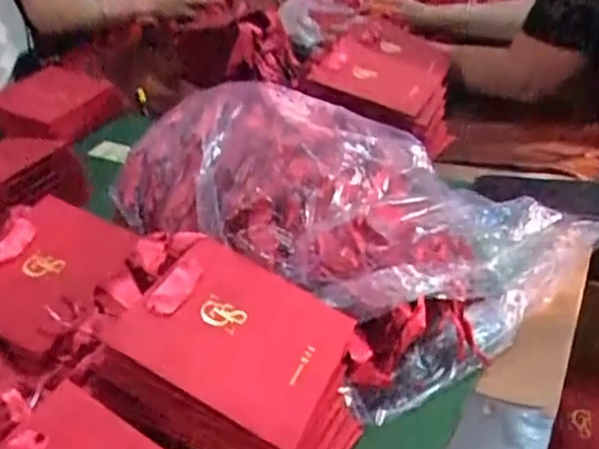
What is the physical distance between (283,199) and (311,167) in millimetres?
36

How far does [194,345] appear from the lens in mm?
457

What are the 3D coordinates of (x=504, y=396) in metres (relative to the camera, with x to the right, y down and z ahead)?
(0.166, 0.139, 0.545)

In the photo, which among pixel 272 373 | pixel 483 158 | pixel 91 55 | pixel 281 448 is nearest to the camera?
pixel 281 448

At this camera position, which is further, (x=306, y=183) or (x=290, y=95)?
(x=290, y=95)

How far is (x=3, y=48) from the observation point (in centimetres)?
242.0

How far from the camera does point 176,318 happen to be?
1.511 ft

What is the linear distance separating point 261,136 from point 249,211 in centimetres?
9.9

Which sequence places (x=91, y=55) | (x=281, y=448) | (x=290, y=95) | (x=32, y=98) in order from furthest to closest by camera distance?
(x=91, y=55) > (x=32, y=98) > (x=290, y=95) > (x=281, y=448)

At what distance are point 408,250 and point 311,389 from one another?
0.15 metres

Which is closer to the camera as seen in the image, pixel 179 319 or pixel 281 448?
pixel 281 448

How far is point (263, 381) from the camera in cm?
45.4

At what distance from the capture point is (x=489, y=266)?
1.842ft

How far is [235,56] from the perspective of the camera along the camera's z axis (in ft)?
3.98

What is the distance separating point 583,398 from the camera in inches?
30.08

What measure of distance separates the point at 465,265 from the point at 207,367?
0.759ft

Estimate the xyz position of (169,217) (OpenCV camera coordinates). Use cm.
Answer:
(-12.7, -0.7, 66.8)

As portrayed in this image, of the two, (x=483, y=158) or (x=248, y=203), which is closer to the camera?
(x=248, y=203)

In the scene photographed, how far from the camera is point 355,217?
54.6 cm

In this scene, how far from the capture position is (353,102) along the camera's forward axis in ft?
2.52

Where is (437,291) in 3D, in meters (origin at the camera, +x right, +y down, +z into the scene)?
(0.111, 0.054, 0.539)

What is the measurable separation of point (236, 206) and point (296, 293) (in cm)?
10.1

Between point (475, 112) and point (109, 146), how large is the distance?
1.768 feet
